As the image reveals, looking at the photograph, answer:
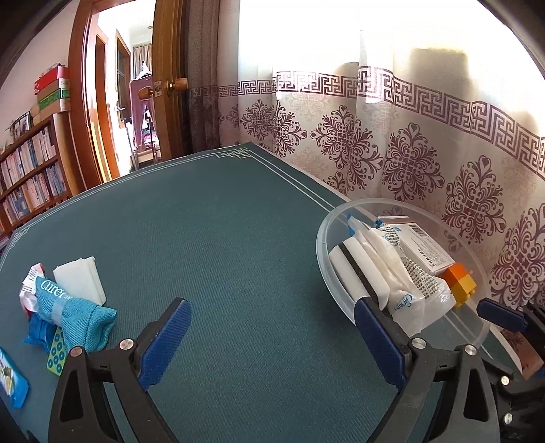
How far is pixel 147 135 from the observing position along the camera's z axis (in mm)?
2254

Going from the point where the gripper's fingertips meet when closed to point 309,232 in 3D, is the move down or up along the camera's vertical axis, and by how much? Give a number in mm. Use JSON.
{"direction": "up", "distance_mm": 44}

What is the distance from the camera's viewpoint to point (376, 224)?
8.37 inches

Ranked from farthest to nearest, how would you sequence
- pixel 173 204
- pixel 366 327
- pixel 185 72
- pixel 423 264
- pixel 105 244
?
1. pixel 185 72
2. pixel 173 204
3. pixel 105 244
4. pixel 423 264
5. pixel 366 327

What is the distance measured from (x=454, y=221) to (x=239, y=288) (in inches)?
11.54

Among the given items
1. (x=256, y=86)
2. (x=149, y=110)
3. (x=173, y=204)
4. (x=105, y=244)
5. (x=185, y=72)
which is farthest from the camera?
(x=149, y=110)

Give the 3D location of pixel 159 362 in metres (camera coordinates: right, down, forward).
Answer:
(-0.048, 0.051, 0.068)

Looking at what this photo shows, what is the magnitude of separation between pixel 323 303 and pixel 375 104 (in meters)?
0.259

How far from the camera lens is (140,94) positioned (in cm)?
49.3

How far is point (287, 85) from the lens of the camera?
34.9cm

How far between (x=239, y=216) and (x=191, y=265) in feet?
0.318

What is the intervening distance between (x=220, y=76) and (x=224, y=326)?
878 millimetres

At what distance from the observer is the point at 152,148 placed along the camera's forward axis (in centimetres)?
246.5

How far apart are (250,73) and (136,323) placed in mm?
699

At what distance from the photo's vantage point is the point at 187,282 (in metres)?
0.192

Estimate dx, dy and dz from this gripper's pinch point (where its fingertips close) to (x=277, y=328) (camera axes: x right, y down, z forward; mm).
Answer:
(3, 37, 31)

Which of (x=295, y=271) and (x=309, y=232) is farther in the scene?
(x=309, y=232)

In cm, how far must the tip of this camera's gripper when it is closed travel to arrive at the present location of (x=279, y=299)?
5.6

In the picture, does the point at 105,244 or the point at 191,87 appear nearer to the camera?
the point at 105,244

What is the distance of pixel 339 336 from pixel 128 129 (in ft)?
10.582

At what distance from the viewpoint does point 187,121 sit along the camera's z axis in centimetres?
84.8

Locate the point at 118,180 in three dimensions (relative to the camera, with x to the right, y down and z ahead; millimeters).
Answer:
(-358, -136, 372)

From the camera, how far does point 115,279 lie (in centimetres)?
18.4

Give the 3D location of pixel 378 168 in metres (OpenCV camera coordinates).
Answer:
(0.154, -0.107, 0.272)

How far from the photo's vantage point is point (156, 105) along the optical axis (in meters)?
0.502

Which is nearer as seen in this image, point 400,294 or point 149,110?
point 400,294

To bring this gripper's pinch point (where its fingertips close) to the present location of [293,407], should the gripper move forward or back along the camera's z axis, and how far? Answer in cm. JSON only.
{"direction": "back", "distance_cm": 1.9}
